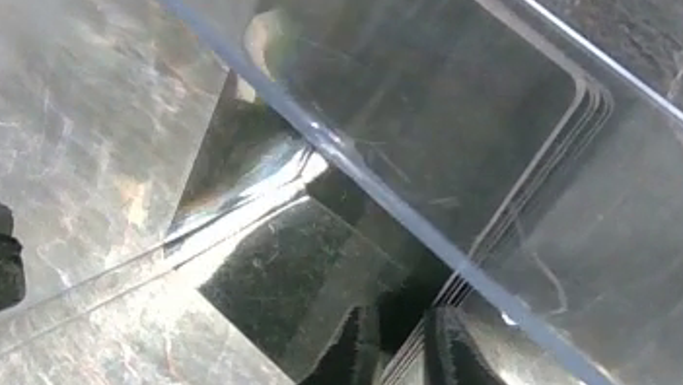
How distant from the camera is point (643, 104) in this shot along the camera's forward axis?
0.12 meters

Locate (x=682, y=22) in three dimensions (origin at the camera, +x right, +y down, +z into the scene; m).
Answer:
(0.048, -0.024, 0.115)

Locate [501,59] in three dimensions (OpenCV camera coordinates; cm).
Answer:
(2.5, -2.1, 12.9)

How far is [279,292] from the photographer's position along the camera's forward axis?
0.591ft

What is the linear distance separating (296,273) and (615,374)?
0.226ft

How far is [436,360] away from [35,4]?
0.14 m

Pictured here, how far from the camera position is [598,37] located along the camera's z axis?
4.85 inches

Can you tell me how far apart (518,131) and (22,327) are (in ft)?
0.58

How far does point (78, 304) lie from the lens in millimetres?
229

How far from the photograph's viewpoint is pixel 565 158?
12.9cm

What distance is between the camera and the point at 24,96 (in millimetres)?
213

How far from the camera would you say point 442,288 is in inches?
5.97

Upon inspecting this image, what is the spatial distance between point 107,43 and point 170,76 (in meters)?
0.02

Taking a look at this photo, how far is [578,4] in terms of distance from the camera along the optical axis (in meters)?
0.12

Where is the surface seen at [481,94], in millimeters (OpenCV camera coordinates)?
(22, -15, 130)

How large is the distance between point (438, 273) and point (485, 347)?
1.7 cm

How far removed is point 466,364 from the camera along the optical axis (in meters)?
0.11
